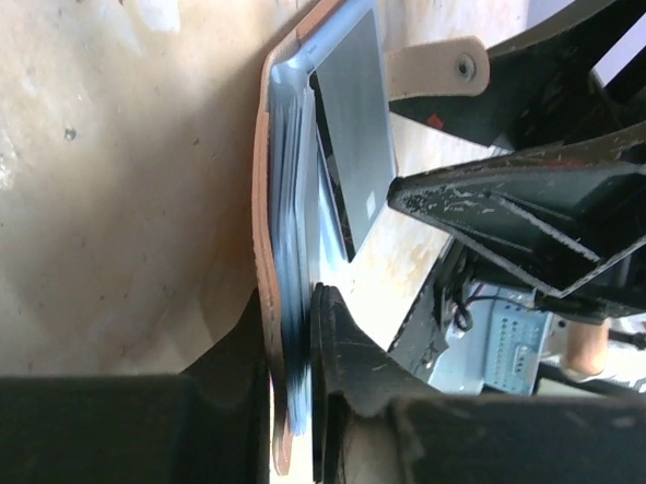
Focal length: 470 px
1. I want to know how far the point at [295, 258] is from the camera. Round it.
Approximately 12 cm
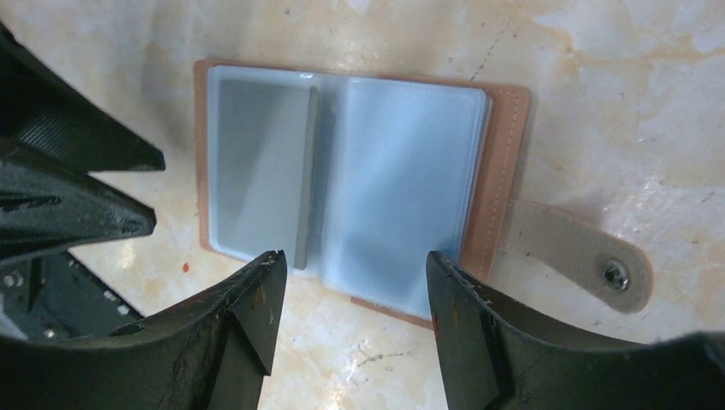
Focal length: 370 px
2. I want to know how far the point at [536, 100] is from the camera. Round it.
Approximately 13 cm
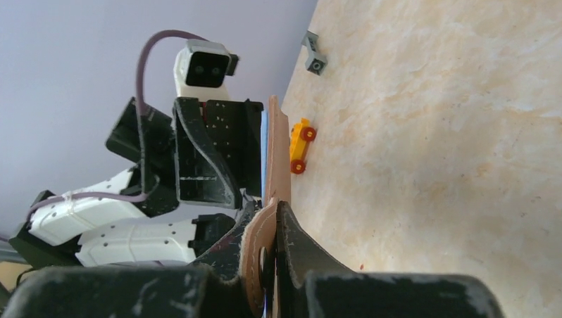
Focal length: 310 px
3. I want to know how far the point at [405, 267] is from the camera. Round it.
Approximately 30 cm
